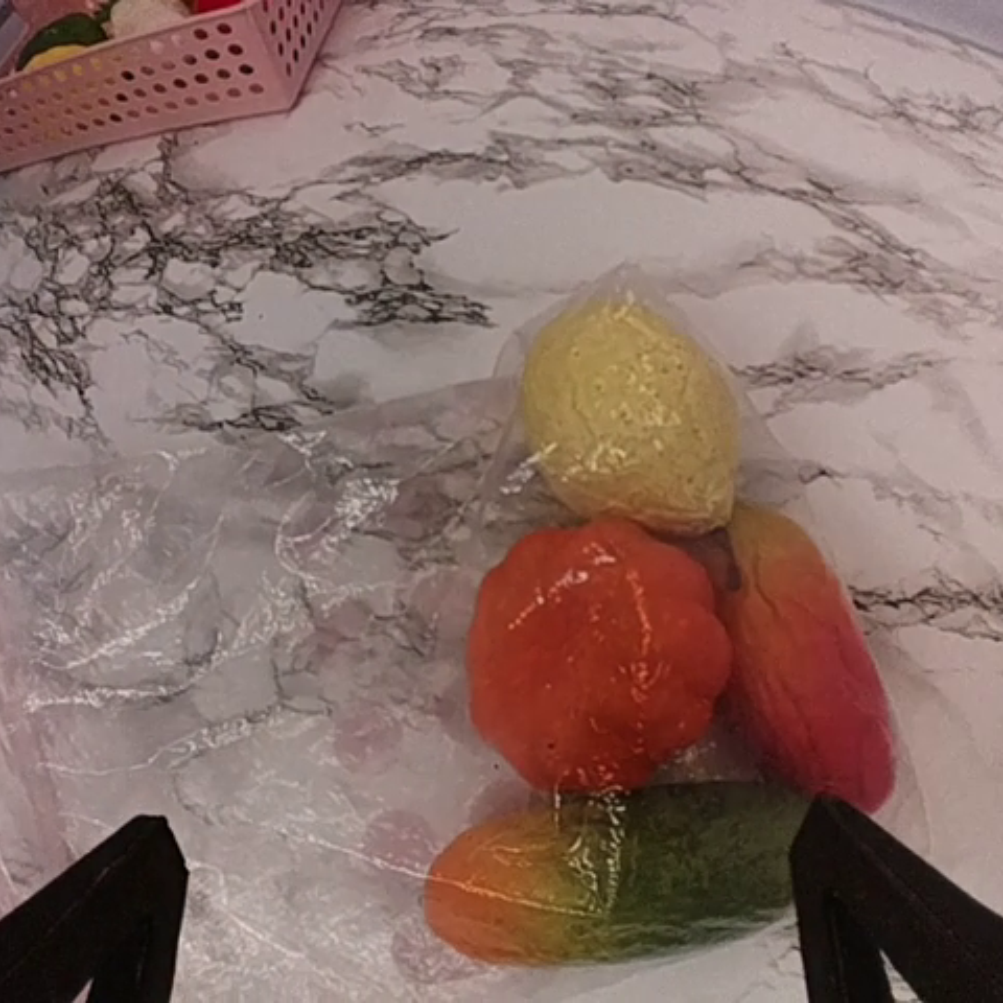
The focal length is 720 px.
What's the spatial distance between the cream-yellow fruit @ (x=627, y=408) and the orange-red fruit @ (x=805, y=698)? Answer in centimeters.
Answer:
About 9.8 centimetres
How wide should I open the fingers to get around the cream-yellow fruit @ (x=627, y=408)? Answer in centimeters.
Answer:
About 6.9 centimetres
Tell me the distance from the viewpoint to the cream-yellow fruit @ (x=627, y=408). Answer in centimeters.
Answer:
About 20.3 centimetres
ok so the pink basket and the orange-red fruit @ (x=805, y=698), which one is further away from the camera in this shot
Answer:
The pink basket
